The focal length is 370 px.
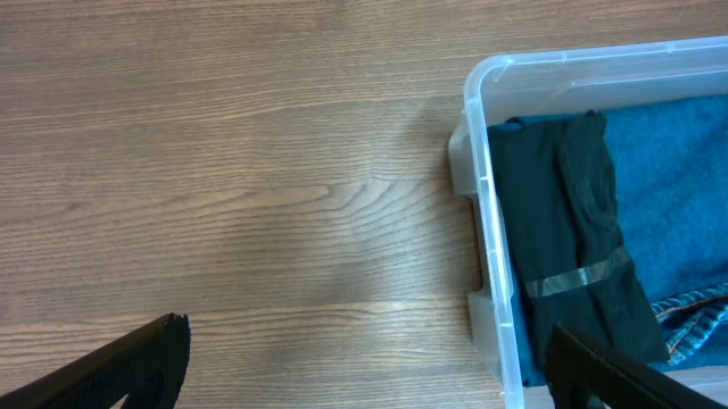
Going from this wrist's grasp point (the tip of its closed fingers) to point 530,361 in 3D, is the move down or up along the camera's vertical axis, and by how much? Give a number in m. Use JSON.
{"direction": "down", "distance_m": 0.093}

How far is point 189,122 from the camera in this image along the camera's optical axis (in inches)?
15.55

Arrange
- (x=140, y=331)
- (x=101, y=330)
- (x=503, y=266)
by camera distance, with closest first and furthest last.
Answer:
(x=140, y=331) < (x=503, y=266) < (x=101, y=330)

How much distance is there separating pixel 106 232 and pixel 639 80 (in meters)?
0.524

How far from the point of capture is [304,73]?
0.403 m

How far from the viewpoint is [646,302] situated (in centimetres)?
28.7

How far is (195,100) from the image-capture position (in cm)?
39.7

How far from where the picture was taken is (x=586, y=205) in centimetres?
27.6

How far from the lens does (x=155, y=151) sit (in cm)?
39.1

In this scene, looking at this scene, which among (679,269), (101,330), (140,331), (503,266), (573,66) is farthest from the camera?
(101,330)

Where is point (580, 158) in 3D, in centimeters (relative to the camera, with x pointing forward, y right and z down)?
(27.9, 16.3, -3.6)

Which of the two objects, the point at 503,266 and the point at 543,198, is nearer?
the point at 503,266

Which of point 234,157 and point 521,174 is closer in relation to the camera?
point 521,174

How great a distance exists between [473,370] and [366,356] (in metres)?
0.111

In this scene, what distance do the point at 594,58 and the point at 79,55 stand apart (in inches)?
19.77

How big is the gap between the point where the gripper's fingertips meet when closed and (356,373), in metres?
0.312

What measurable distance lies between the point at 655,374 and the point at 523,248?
226mm

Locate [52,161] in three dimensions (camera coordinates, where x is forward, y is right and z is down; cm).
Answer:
(38.8, -33.3, -4.7)

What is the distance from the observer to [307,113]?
1.308 feet

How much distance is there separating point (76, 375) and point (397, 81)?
389mm

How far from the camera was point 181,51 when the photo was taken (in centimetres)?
40.2

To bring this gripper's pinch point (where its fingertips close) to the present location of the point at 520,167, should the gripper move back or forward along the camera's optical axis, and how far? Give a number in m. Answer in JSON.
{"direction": "forward", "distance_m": 0.186}

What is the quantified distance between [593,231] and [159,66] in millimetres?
450

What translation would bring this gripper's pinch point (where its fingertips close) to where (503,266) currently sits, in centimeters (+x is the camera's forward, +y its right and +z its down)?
(15.4, 9.4, 0.8)

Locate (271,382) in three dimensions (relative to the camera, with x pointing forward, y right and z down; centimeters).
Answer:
(37.3, -9.6, 17.9)

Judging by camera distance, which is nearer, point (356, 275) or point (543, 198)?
point (543, 198)

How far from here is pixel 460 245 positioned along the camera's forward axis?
38.9 cm
